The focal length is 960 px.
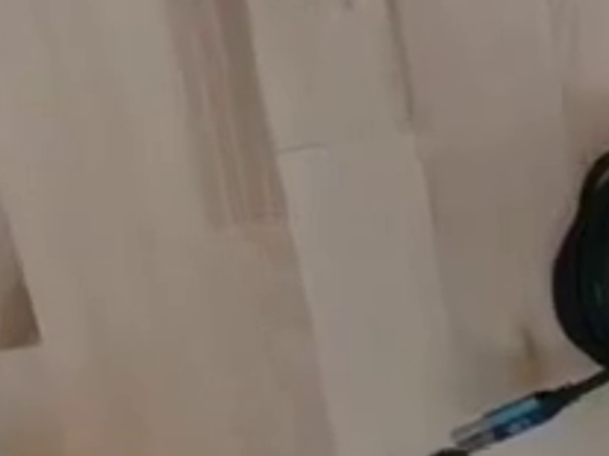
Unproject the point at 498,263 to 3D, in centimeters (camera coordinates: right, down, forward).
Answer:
(6.4, 1.1, 31.1)

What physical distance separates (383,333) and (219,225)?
0.065 meters

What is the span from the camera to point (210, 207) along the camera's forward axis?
0.333m

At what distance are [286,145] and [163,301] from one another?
0.226 ft

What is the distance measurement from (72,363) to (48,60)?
101mm

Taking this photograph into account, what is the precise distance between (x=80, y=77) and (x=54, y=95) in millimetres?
11

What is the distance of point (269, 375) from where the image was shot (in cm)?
33.7

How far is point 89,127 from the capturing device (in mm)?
339

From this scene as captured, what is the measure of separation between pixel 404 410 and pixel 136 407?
0.307ft

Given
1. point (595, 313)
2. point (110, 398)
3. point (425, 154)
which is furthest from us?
point (110, 398)

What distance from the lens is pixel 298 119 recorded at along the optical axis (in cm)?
32.1

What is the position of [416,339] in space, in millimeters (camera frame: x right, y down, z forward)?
(38, 38, 323)

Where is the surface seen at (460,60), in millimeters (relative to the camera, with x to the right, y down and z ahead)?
(50, -53, 305)

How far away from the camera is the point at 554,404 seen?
29.3 cm

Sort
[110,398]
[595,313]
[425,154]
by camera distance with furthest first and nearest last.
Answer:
1. [110,398]
2. [425,154]
3. [595,313]

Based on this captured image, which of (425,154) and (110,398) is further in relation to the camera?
(110,398)

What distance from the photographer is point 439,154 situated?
0.311 metres

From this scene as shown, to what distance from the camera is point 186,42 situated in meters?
0.326

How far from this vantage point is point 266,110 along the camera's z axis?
32.3 cm

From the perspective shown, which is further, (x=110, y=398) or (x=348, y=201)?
(x=110, y=398)

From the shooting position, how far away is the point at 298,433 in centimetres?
33.8

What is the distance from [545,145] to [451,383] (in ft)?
0.283
